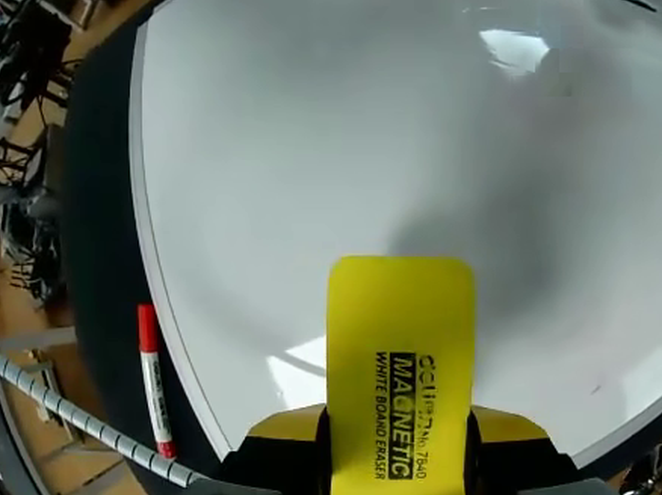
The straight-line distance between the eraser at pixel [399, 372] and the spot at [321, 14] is 26.4 cm.
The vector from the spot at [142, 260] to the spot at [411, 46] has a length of 26.0 cm.
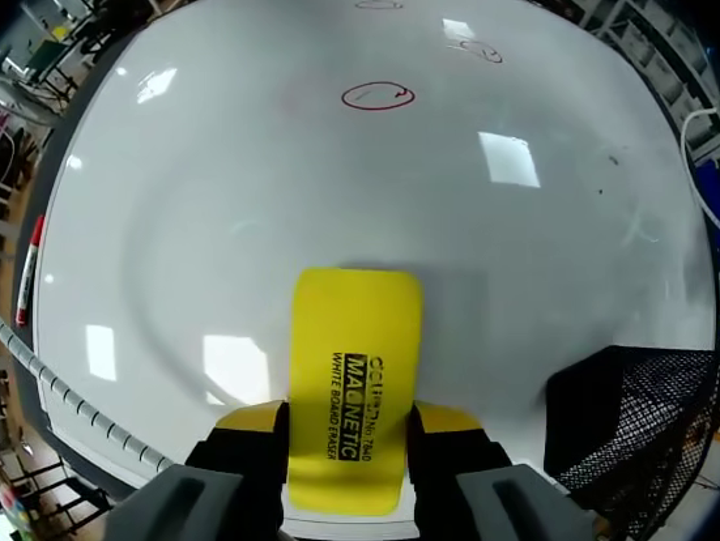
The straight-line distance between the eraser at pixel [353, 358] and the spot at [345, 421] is 2.4 cm.
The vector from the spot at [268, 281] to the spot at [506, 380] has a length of 13.3 cm.
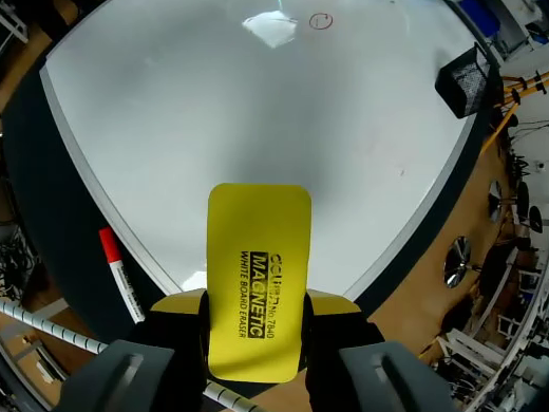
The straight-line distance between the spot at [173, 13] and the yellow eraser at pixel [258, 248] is 31.7 cm.
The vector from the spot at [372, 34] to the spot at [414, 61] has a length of 7.8 cm.
